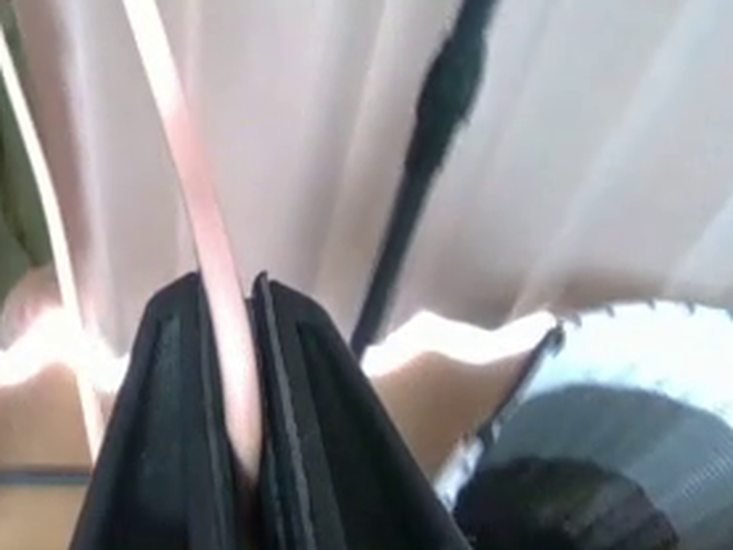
**Question:** Point <48, 538> or point <41, 83>: which one is nearer the camera?
**Answer:** Point <41, 83>

**Question:** Relative to the camera, is point <96, 125> farther off than point <509, 511>? Answer yes or no.
**Answer:** No

**Question:** Give the depth of point <512, 535> relative to the camera.
**Answer:** 109.0 cm

**Question:** How far off is point <41, 83> from point <509, 511>?
**Answer:** 73.1 cm

**Question:** Between point <96, 125> and point <512, 535>, what's the distance?
**Answer:** 68.6 cm

